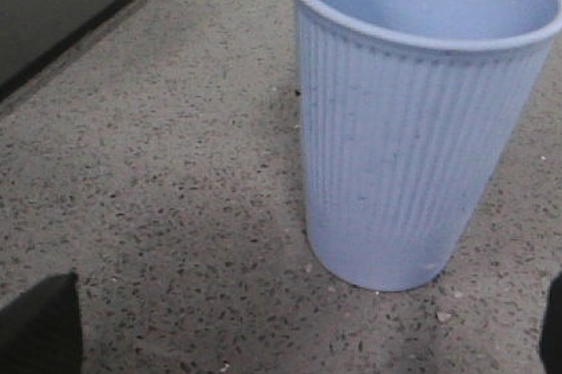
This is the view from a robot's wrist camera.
Operator: What vertical offset, in the gripper frame, lies between the pale blue ribbed cup seen at [379, 2] and the gripper's approach axis, in centimetres? Roughly is fine.
Robot: Go 4 cm up.
Operator: How far away from the viewer does the pale blue ribbed cup seen at [379, 2] sit, in centimetres? Roughly is fine.
Robot: 23 cm or so.
Operator: How far left or right should I steer the arm to line up with the pale blue ribbed cup seen at [379, 2], in centimetres? Roughly is fine.
Robot: Approximately 2 cm right.
